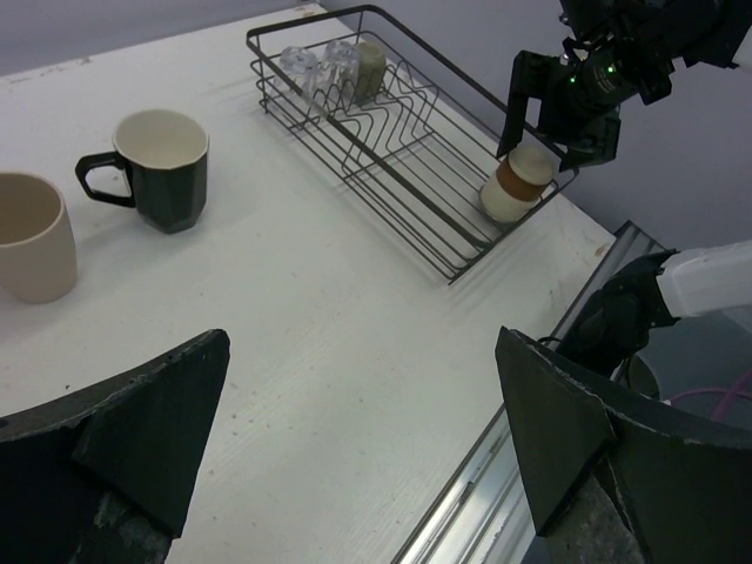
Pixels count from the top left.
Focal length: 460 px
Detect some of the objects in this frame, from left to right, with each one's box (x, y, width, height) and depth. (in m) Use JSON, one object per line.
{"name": "beige cup", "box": [0, 172, 78, 131], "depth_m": 0.356}
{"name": "dark green mug", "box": [75, 109, 134, 125], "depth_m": 0.445}
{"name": "black wire dish rack", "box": [247, 6, 331, 277], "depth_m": 0.705}
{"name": "clear glass", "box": [275, 46, 45, 50], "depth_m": 0.584}
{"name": "clear glass", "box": [321, 40, 39, 65], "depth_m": 0.622}

